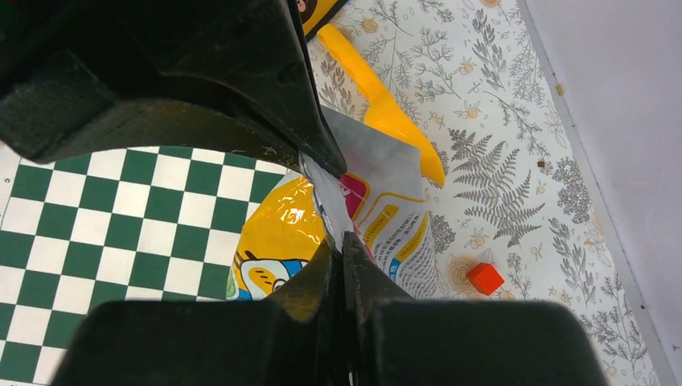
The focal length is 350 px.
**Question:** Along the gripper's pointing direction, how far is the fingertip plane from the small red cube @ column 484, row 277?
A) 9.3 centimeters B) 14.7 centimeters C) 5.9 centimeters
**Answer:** A

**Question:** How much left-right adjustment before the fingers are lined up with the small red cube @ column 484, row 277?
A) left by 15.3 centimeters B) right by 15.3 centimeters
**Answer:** B

